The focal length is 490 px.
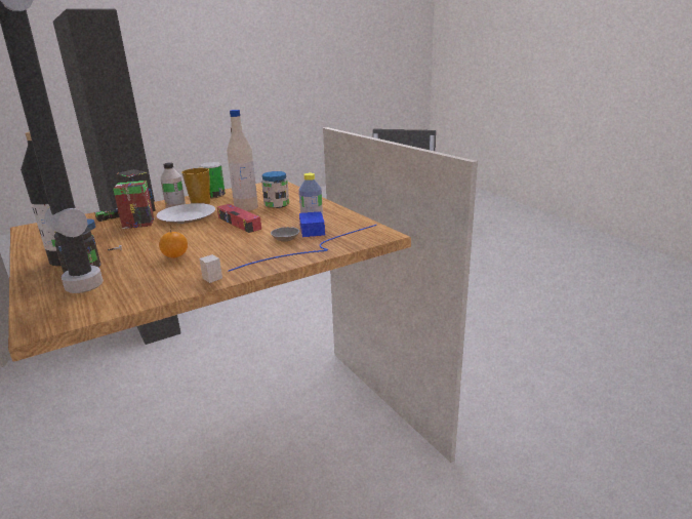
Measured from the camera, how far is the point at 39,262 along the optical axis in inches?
47.87

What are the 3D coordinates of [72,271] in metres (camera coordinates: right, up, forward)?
(-0.583, -0.025, 1.042)

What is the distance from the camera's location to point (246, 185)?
1.51m

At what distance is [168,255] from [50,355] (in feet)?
5.61

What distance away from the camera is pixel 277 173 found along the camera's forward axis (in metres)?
1.55

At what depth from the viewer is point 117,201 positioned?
4.567ft

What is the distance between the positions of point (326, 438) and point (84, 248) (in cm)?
118.6

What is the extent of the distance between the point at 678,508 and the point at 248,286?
60.17 inches

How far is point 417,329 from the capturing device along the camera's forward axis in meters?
1.71

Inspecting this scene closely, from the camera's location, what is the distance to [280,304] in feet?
9.38

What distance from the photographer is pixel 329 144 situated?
6.312 ft

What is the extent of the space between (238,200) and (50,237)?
0.54 metres

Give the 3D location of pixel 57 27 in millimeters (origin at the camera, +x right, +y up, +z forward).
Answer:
(-1369, 1103, 2332)

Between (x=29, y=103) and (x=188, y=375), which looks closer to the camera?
(x=29, y=103)

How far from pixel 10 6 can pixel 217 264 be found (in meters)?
0.58

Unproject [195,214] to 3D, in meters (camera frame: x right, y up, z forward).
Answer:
(-0.465, 0.137, 1.511)

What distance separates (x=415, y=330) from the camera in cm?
172.5

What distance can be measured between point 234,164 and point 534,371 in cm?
159.5

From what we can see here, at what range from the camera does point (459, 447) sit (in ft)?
5.90
